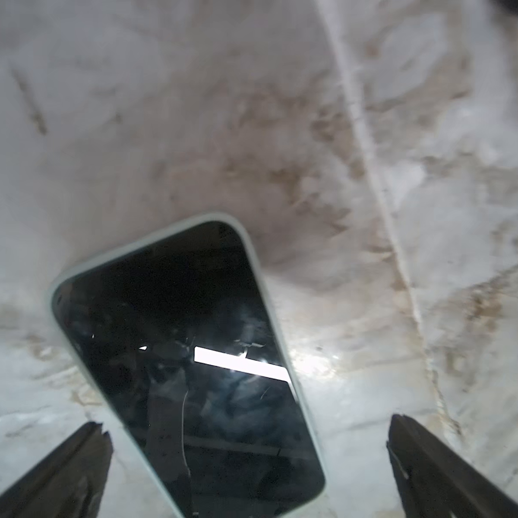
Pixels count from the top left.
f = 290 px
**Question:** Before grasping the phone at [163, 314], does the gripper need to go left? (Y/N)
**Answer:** Y

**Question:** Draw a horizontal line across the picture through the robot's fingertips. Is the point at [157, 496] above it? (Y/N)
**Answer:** N

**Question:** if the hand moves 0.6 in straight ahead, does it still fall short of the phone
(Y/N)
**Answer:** Y

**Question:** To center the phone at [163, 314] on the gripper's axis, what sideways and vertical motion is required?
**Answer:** left 1.3 in, up 0.9 in

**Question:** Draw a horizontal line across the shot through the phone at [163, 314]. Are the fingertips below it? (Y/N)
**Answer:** Y

